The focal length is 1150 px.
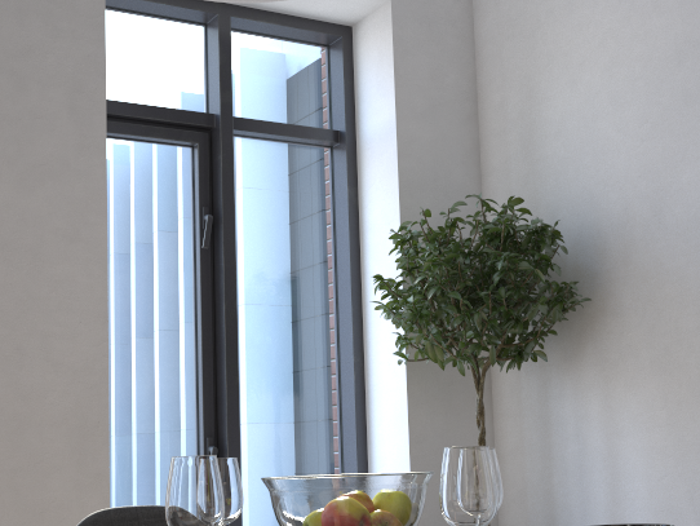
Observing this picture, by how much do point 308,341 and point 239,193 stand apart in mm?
731

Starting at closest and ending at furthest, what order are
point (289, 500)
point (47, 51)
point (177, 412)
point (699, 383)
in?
point (289, 500) < point (699, 383) < point (47, 51) < point (177, 412)

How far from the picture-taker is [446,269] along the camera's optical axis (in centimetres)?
433

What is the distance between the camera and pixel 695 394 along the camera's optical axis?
4034mm

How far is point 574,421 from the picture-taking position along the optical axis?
15.0 feet

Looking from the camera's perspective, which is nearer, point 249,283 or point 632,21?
point 632,21

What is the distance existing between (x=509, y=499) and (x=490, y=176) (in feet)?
4.71

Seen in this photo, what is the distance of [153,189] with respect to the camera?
491 centimetres

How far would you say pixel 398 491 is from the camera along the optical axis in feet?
5.63

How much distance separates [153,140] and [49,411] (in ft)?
4.54

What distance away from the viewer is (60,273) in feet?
13.7

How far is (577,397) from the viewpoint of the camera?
457 centimetres

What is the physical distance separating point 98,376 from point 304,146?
5.42 feet

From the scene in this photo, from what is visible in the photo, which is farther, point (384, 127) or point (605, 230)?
point (384, 127)

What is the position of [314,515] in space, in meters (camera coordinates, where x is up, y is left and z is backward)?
(-0.38, 0.05, -1.70)

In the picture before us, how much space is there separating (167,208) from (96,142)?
0.66 metres

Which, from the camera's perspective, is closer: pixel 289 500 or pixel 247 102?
pixel 289 500

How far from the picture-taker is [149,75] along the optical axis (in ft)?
16.4

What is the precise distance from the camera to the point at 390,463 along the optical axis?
490 cm

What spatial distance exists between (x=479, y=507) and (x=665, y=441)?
9.07 feet

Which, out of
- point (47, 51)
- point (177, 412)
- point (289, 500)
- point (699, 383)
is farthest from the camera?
point (177, 412)

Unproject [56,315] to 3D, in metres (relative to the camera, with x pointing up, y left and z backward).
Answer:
(-0.19, 1.06, -4.13)

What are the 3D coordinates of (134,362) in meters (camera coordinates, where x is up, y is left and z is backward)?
(-0.41, 0.89, -4.74)
